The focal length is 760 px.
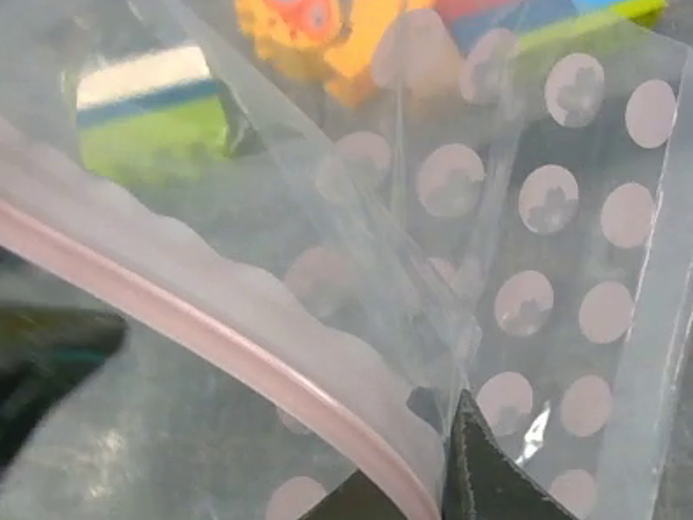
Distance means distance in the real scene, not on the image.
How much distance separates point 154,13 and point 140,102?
51mm

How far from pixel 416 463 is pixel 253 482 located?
0.828 ft

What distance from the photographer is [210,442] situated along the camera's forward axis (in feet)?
1.126

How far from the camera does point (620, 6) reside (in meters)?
0.376

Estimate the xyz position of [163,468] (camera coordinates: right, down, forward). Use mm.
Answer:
(-79, 92, 340)

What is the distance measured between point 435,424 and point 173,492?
0.246 m

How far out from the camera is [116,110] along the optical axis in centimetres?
37.6

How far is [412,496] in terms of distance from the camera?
89 mm

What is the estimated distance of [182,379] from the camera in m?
0.352

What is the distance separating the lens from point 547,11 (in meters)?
0.378

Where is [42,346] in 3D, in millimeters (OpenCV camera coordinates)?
(-62, 18, 164)

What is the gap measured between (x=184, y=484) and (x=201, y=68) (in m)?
0.197

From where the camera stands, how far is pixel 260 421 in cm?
34.6

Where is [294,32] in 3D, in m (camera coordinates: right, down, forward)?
(-0.024, -0.113, 0.393)

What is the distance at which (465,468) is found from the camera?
0.097 m

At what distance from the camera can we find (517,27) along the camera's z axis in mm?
376

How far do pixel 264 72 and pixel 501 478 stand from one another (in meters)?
0.323
